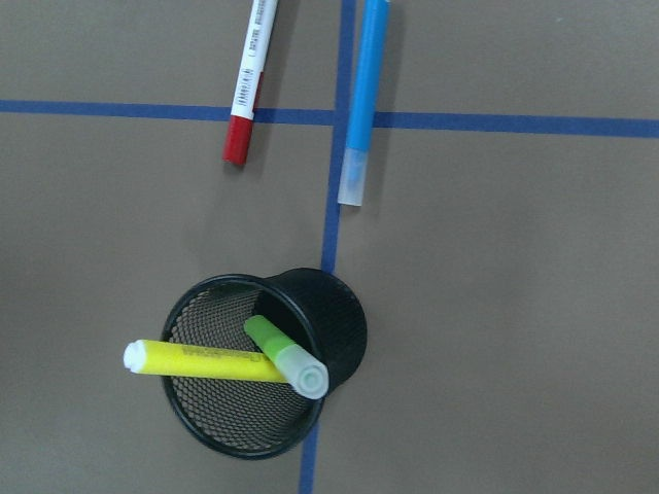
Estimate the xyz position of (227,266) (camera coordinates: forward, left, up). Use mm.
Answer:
(340, 73, -15)

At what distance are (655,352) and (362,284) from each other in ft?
0.554

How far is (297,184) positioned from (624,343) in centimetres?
21.8

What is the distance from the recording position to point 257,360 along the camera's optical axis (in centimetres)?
26.0

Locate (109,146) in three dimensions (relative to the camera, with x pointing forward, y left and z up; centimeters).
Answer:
(36.7, 17.0, 7.6)

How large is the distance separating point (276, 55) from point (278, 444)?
0.246m

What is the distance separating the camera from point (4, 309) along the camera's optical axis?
1.331 feet

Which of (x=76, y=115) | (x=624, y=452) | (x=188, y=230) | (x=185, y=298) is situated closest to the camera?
(x=185, y=298)

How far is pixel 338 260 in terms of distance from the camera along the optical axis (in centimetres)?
31.5

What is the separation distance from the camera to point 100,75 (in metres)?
0.368

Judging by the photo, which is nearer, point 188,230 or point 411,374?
point 411,374

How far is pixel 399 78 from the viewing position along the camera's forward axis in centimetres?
30.0

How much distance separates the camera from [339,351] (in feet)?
0.845

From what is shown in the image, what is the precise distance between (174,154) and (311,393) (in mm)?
213

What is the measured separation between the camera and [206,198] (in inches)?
13.52

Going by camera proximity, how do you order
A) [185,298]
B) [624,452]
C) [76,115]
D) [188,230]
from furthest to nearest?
[76,115]
[188,230]
[624,452]
[185,298]

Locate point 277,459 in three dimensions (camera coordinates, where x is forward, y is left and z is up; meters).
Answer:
(0.332, 0.037, -0.150)

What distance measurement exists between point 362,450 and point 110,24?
14.31 inches

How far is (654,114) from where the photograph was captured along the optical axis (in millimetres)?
258

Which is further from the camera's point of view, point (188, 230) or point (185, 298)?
point (188, 230)

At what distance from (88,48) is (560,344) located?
39.8 cm

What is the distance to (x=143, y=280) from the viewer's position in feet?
1.186

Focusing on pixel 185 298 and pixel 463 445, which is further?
pixel 463 445
